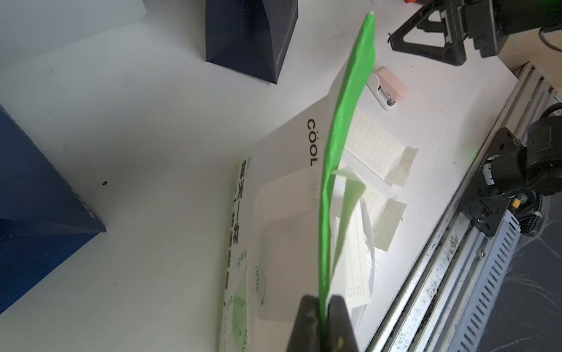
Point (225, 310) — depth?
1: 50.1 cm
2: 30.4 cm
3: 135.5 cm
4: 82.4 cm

2

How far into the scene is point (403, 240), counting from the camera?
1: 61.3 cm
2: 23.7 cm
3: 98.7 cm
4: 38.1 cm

4

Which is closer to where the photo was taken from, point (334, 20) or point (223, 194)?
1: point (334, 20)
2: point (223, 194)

2

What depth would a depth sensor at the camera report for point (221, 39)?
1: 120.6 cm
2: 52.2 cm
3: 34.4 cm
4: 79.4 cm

3

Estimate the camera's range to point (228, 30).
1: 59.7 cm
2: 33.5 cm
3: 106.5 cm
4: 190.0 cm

2

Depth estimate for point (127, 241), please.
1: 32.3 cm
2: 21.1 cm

1

